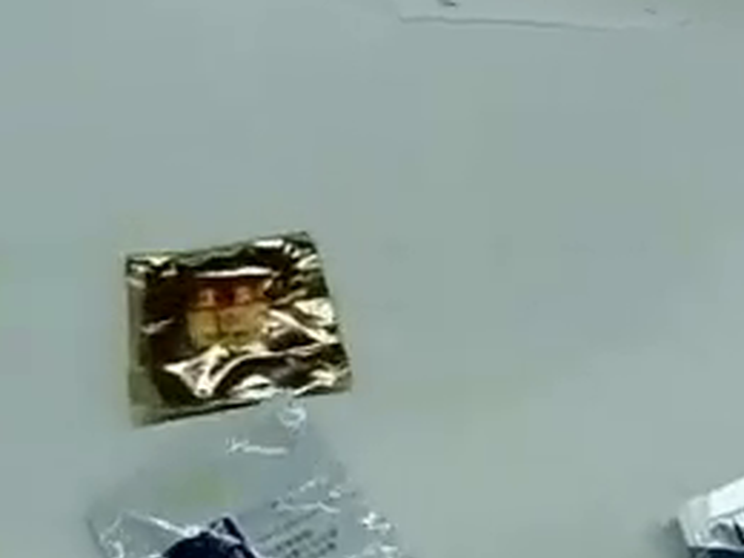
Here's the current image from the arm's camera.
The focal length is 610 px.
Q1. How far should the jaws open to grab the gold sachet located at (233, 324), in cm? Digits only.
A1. 6.5

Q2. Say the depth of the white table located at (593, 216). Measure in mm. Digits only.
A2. 228

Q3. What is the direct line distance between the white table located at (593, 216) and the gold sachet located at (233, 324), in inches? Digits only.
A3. 6.0

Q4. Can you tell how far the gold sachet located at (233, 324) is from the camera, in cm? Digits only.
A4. 18.6

